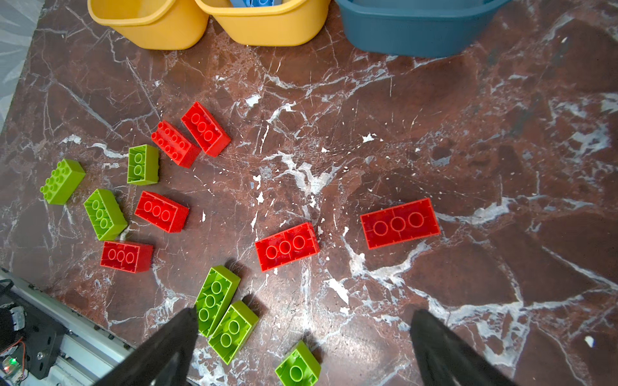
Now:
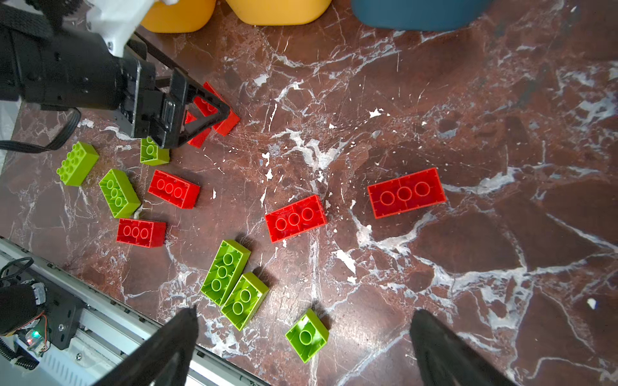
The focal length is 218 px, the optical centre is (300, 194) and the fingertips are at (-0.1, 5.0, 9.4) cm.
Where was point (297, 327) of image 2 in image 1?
[288, 362]
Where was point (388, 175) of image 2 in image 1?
[381, 202]
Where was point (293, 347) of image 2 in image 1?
[283, 383]
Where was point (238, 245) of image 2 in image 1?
[227, 272]
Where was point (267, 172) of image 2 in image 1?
[258, 195]
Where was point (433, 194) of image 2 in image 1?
[427, 225]
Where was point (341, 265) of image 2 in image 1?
[334, 294]
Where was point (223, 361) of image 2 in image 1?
out of view
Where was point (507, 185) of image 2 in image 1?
[502, 215]
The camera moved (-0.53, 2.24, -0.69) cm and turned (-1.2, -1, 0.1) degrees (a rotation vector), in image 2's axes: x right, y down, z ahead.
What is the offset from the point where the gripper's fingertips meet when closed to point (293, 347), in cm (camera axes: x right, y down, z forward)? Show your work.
Same point in image 1: (283, 383)
Lens distortion: small
Corrected for the turn = (283, 383) rotated by (1.2, 1, -0.1) degrees = (287, 375)
Parallax in y = 375 − 347 = 28 px
Pixels from centre = 375 − 194 = 181 px
Depth = (focal length × move down − pixels from centre × move ahead) ÷ parallax = (218 × 2.24 − 181 × (-0.69)) ÷ 28 = (488.32 − (-124.89)) ÷ 28 = 613.21 ÷ 28 = 21.9 cm
Right of the camera ≈ -0.7 cm
Down from the camera ≈ 14.4 cm
Offset = (right, down, depth) − fingertips = (-0.7, 14.4, 21.9) − (-0.1, 5.0, 9.4) = (-0.6, 9.4, 12.5) cm
If I closed now, would that point be between the fingertips? no
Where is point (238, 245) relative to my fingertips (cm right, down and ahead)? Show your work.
Same point in image 1: (227, 272)
Lens distortion: small, but non-square pixels can throw off triangulation
Depth by eye ≈ 26.5 cm
Right of the camera ≈ -7.5 cm
Down from the camera ≈ 5.9 cm
Offset = (right, down, depth) − fingertips = (-7.5, 5.9, 26.5) − (-0.1, 5.0, 9.4) = (-7.4, 0.9, 17.1) cm
If I closed now, would that point be between the fingertips? no
